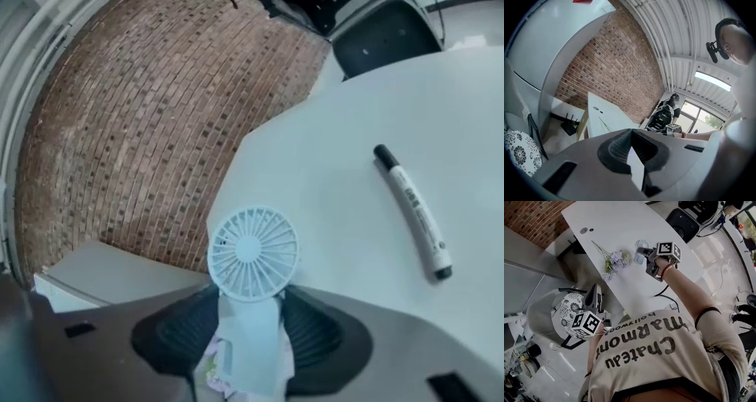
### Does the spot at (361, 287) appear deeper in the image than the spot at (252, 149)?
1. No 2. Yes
1

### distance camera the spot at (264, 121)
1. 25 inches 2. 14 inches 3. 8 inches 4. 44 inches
4

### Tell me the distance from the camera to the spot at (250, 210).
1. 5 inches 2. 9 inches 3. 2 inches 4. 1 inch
1

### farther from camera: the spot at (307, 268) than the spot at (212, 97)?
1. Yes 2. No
2

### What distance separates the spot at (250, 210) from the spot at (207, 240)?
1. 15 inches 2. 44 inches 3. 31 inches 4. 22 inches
2

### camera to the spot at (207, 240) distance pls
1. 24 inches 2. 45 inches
2

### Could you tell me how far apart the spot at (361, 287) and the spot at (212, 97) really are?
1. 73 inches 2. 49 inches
2

